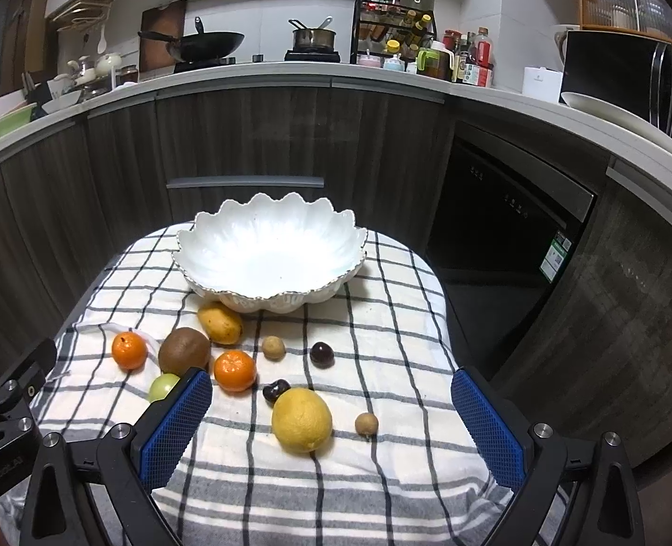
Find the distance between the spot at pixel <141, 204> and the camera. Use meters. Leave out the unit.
0.961

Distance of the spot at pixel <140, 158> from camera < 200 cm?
yes

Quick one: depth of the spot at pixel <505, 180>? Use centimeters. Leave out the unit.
55.6

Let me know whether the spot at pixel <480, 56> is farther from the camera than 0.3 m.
yes

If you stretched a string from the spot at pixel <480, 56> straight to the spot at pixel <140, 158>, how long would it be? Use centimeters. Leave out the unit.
124.8

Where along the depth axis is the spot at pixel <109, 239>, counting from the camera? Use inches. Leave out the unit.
41.0

